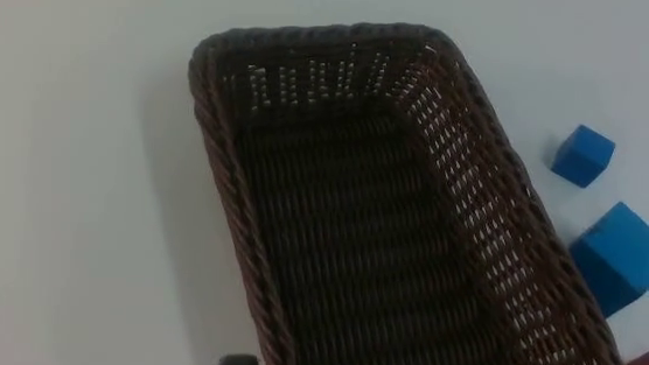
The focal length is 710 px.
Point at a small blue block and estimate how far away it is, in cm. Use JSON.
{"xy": [583, 158], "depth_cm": 52.1}
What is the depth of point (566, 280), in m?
0.412
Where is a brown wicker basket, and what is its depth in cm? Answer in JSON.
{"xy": [434, 336], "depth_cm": 43.4}
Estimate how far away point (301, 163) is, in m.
0.481
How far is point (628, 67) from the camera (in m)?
0.631
